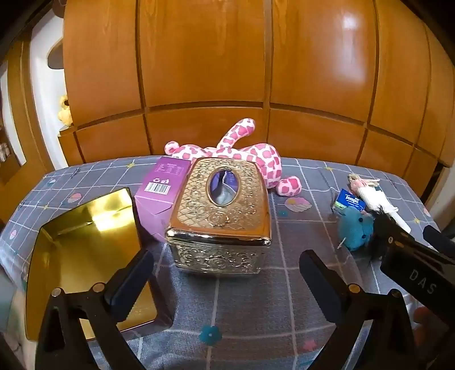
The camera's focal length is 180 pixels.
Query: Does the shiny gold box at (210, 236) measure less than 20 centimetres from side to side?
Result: Yes.
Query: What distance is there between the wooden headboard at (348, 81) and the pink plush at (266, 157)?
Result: The distance is about 44.0 centimetres.
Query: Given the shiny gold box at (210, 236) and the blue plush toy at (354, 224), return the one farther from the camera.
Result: My answer is the blue plush toy.
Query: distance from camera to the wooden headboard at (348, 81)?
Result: 36.3 centimetres, roughly.
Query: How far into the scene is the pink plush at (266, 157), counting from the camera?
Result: 31.2 centimetres.
